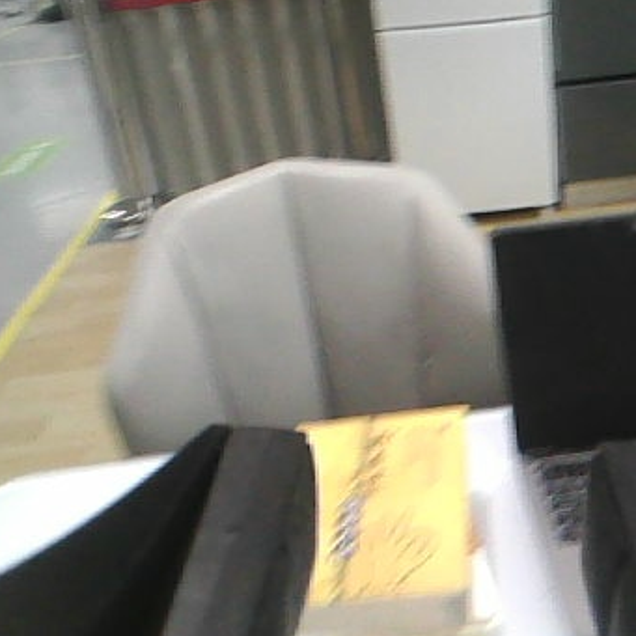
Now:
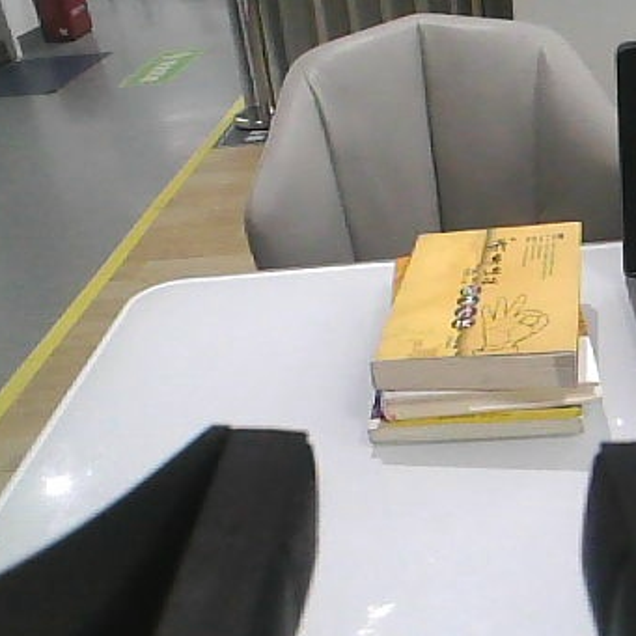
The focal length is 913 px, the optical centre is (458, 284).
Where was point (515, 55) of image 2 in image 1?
[389, 204]
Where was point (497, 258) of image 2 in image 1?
[378, 459]
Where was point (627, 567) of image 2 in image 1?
on the gripper
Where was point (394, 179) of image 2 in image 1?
[270, 332]
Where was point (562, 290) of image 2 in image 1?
[449, 501]
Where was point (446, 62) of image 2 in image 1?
[317, 213]
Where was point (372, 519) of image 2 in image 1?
out of view
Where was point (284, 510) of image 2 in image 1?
on the gripper
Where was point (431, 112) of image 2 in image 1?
[307, 261]
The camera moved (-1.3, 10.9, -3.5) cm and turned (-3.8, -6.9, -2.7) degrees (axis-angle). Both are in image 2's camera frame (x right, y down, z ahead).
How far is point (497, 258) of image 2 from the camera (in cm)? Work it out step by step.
In image 1: (378, 459)
Lens distortion: small
With the camera's turn undone = (378, 459) rotated by (3.8, 6.9, 2.7) degrees = (482, 395)
Shift in y = 395 - 258 = 137 px
Pixels from centre = 395 - 284 = 111 px
Depth = (focal length · move down - pixels from centre · move ahead) / shift = (913 · 10.9 - 111 · (-3.5)) / 137 = (9951.7 - (-388.5)) / 137 = 10340.2 / 137 = 75.5 cm
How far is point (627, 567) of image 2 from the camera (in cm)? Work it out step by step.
In image 1: it moves with the camera, so can't triangulate
Estimated depth ≈ 9.2 cm
